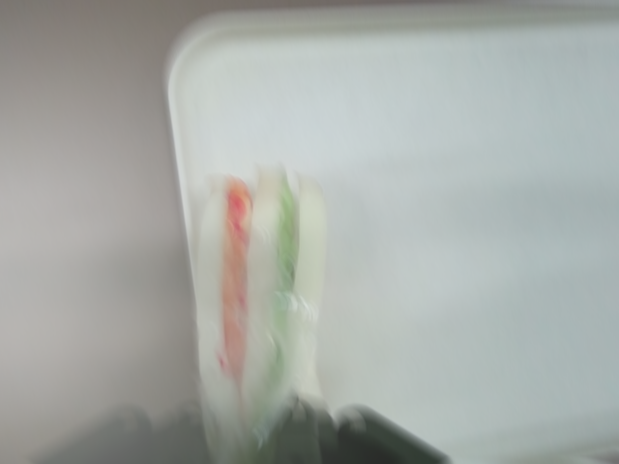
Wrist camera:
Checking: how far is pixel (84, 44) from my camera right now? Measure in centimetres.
18.9 centimeters from the camera.
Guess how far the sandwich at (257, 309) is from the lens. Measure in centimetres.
The camera is 11.6 centimeters from the sandwich at (257, 309).
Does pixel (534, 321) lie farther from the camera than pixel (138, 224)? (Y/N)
Y
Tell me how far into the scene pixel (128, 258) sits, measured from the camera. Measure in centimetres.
About 19.7 centimeters from the camera.
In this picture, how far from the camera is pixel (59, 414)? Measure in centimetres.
Depth: 19.5 centimeters.
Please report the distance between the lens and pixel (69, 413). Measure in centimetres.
I'd estimate 19.6 centimeters.
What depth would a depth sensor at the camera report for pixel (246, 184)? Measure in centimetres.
It's 20.2 centimeters away.
